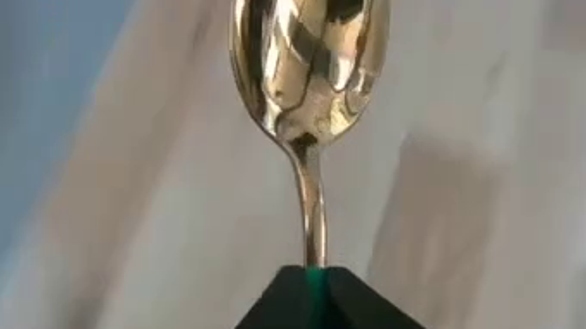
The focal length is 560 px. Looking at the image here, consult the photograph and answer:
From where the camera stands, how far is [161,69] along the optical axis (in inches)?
8.74

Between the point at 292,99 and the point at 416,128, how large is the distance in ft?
0.431

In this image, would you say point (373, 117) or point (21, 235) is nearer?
point (21, 235)

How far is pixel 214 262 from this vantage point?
20.1cm

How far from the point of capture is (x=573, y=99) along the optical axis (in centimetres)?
26.3

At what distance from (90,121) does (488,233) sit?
0.163 metres

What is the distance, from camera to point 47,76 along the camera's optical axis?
210 mm

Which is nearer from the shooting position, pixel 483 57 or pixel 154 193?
pixel 154 193

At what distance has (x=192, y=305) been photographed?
194 millimetres

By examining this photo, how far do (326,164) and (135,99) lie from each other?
3.11 inches

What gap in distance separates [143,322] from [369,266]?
8.6 centimetres

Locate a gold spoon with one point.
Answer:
[314,6]

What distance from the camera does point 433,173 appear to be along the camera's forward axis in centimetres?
23.3

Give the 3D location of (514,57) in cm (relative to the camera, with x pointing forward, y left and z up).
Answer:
(26.4, -10.1, 4.9)

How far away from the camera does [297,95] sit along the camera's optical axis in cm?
11.8

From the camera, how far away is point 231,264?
20.2 centimetres

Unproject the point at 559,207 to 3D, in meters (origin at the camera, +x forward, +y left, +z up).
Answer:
(0.241, -0.113, -0.019)

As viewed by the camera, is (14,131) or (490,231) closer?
(14,131)
